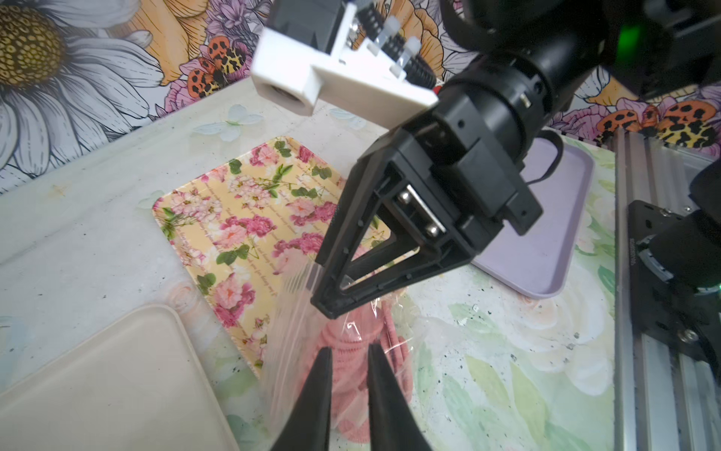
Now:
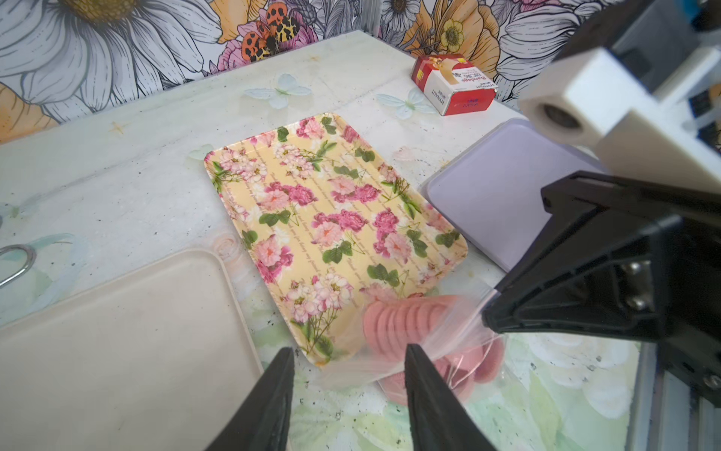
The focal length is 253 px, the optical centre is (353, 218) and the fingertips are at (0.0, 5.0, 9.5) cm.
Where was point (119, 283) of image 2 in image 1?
[65, 360]
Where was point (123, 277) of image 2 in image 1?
[69, 353]
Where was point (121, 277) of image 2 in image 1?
[66, 353]
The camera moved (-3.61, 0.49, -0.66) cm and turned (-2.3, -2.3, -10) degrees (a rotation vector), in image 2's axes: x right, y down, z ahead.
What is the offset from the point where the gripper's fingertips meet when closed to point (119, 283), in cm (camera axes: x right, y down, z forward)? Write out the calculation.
Match in image 1: (65, 360)
Lens distortion: small
Corrected for the turn = (65, 360) rotated by (2.3, 2.3, 10) degrees = (74, 293)
Disparity in x = 74 − 119 = -45 px
Pixels from centre = 74 − 353 = -279 px
Depth = (focal length × move right − pixels from centre × move ahead) ÷ disparity = (253 × (-3.61) − (-279) × (-0.66)) ÷ (-45) = (-913.33 − 184.14) ÷ (-45) = -1097.47 ÷ (-45) = 24.4 cm
Right of the camera ≈ -22.5 cm
Down from the camera ≈ 5.9 cm
From the fingertips = (right, down, depth) − fingertips = (-22.5, 5.9, 24.4) − (0.0, 5.0, 9.5) = (-22.5, 0.9, 14.9) cm
Would closing now pinch that exact spot? no
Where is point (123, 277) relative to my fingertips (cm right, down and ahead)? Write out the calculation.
Match in image 1: (69, 353)
Lens distortion: small
Corrected for the turn = (69, 353) rotated by (2.3, 2.3, 10) degrees = (78, 288)
Disparity in x = 78 − 123 = -45 px
Pixels from centre = 78 − 353 = -275 px
Depth = (focal length × move right − pixels from centre × move ahead) ÷ disparity = (253 × (-3.61) − (-275) × (-0.66)) ÷ (-45) = (-913.33 − 181.5) ÷ (-45) = -1094.83 ÷ (-45) = 24.3 cm
Right of the camera ≈ -22.0 cm
Down from the camera ≈ 5.4 cm
From the fingertips = (right, down, depth) − fingertips = (-22.0, 5.4, 24.3) − (0.0, 5.0, 9.5) = (-22.0, 0.4, 14.8) cm
Would closing now pinch that exact spot? no
